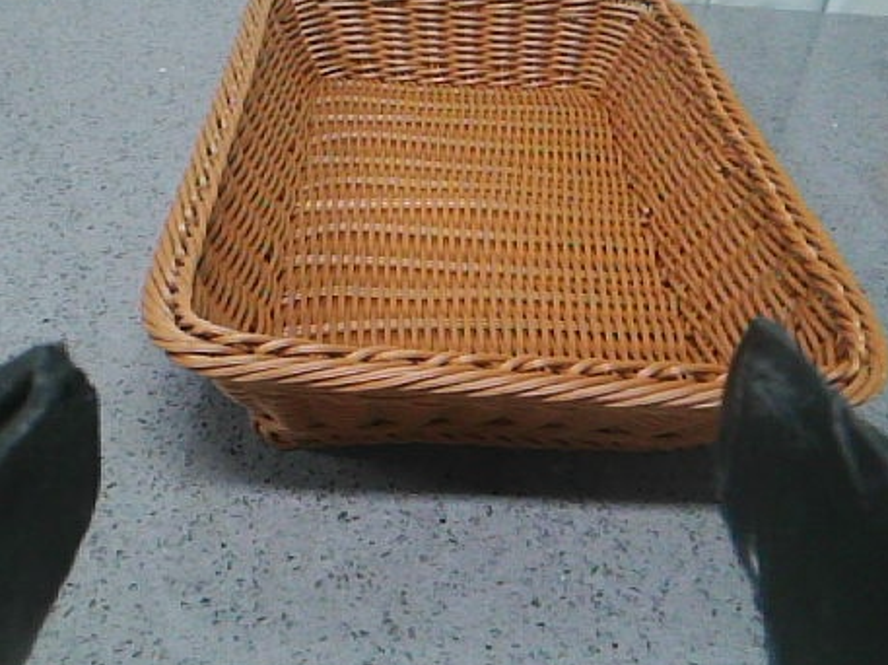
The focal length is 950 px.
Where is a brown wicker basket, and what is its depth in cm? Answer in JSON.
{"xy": [486, 207], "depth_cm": 45.8}
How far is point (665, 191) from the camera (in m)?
0.45
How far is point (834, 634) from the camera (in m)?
0.08
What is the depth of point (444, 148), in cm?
50.2
